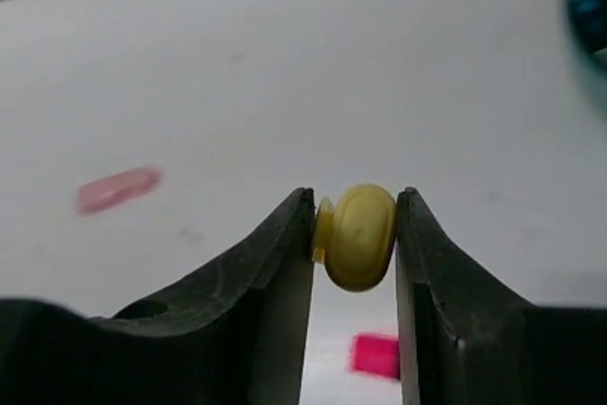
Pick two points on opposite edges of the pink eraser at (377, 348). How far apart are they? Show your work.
True span ~ 2.5 cm
Opposite edges: (374, 373), (379, 334)
Span in the image = sqrt((379 - 374)**2 + (373 - 334)**2) = 39 px
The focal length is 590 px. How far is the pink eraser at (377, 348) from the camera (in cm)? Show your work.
Depth = focal length * true span / span in the image = 590 * 2.5 / 39 = 37.8 cm
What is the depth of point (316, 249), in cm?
15.0
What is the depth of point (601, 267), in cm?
38.0
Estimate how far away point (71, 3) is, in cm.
68.2
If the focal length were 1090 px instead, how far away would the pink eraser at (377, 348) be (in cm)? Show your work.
Depth = focal length * true span / span in the image = 1090 * 2.5 / 39 = 69.9 cm
